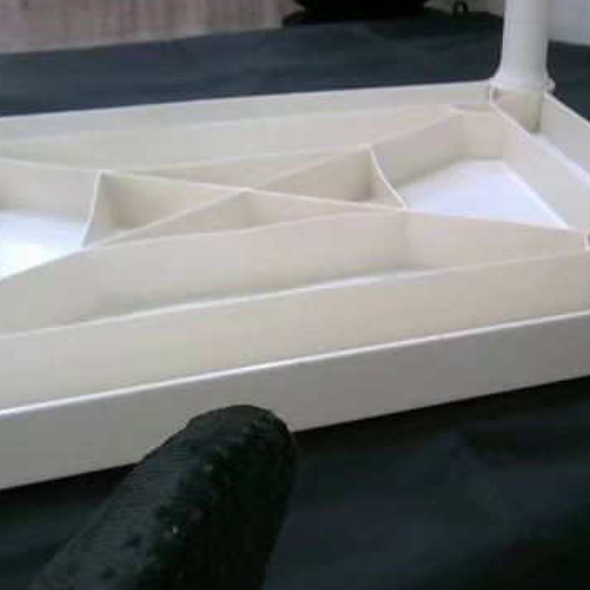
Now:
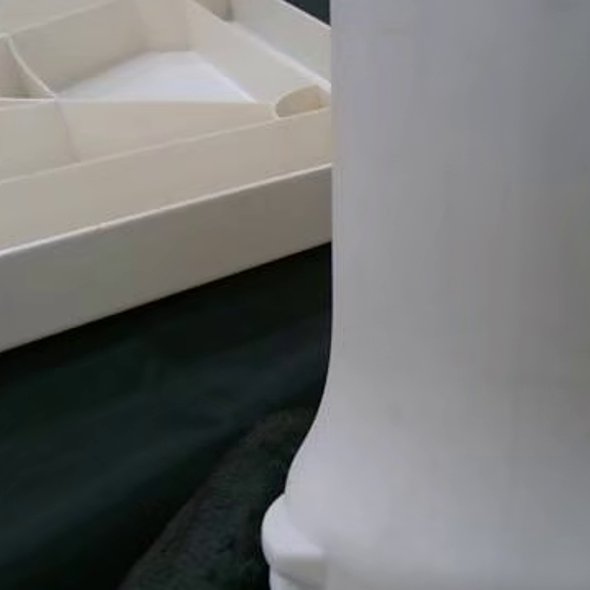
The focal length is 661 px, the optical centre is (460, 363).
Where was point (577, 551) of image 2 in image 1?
out of view
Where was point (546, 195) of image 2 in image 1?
out of view
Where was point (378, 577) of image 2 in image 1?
out of view
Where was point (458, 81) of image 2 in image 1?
out of view
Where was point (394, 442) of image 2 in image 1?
out of view
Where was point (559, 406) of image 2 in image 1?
out of view
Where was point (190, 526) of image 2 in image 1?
on the gripper
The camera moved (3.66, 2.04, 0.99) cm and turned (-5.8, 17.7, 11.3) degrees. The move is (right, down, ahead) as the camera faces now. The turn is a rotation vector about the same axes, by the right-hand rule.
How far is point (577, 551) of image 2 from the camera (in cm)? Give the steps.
Match in image 1: out of view, so can't triangulate
Depth ≈ 5.5 cm
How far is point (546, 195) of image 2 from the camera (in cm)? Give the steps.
Match in image 1: out of view, so can't triangulate
Depth ≈ 5.9 cm
